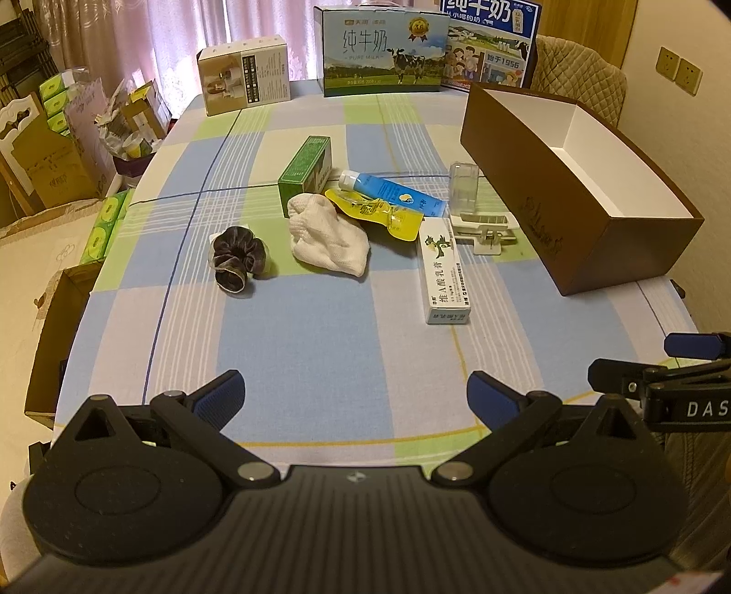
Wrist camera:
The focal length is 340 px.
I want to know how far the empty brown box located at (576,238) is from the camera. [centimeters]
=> about 29.0 cm
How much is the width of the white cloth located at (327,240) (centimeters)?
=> about 8.5 cm
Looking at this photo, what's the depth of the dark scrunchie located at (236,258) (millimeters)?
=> about 309 mm
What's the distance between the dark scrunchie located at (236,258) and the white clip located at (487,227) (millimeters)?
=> about 261 mm
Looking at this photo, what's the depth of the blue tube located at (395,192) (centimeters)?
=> about 41.6 cm
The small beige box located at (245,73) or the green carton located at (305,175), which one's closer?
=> the green carton
